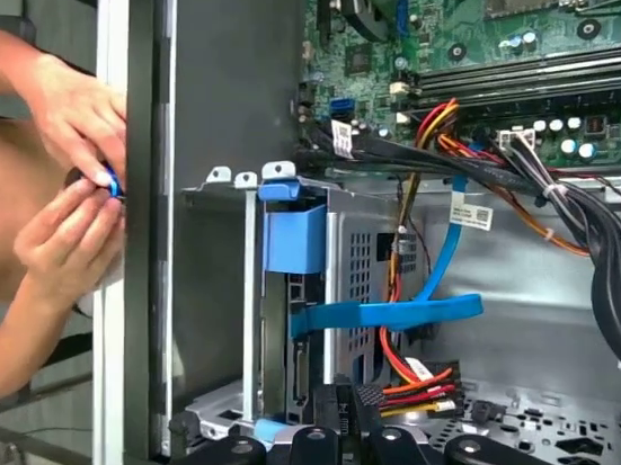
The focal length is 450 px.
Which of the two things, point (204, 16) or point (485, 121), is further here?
point (485, 121)

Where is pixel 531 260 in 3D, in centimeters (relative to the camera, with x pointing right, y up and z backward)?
(14.3, -1.8, -28.6)

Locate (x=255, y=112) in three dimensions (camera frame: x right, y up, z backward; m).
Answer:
(-0.037, 0.080, -0.299)

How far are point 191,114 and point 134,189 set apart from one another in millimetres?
49

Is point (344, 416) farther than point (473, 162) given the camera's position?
No

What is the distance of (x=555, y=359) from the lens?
0.28m

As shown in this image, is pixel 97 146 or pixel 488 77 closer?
pixel 488 77

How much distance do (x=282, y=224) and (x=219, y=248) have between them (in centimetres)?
9.1

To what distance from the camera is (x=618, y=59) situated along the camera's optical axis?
0.24 meters

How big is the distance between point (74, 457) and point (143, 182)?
2.340ft

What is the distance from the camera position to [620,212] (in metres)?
0.25

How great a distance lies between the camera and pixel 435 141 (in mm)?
262

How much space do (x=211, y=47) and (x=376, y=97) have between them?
0.414ft

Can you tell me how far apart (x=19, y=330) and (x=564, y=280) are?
0.59 meters

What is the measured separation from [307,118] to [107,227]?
24.3 cm

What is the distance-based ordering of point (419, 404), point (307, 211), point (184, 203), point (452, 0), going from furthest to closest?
1. point (452, 0)
2. point (184, 203)
3. point (307, 211)
4. point (419, 404)

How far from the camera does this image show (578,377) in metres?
0.27

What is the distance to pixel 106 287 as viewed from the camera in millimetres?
511

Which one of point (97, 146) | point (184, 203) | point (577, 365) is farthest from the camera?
point (97, 146)

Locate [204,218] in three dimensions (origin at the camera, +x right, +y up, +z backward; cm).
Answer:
(-6.0, 0.8, -25.5)

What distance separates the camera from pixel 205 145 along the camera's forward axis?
246mm

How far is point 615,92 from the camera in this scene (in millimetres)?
227

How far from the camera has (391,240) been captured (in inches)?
10.24
